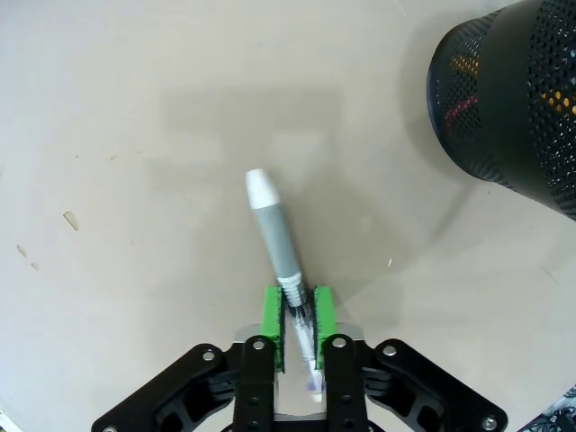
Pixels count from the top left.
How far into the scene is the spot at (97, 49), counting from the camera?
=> 12.3 centimetres
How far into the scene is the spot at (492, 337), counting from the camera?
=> 16.9 centimetres
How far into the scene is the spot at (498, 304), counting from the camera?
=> 16.1 centimetres
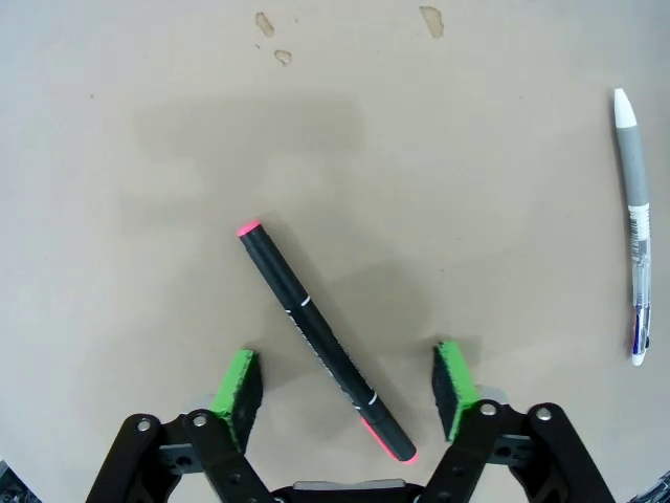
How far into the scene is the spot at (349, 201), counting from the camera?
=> 13.2 centimetres
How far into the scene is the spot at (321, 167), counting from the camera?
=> 12.8 centimetres
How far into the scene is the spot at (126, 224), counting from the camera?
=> 13.1 centimetres
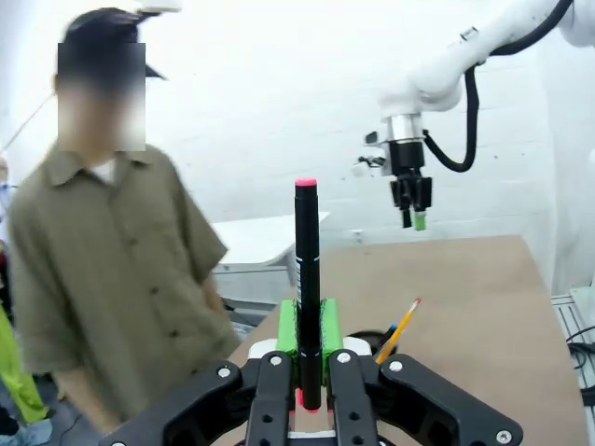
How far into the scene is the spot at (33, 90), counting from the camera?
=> 257.7 centimetres
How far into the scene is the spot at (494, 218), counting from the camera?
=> 161.2 centimetres
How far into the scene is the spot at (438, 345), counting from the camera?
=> 48.5 centimetres
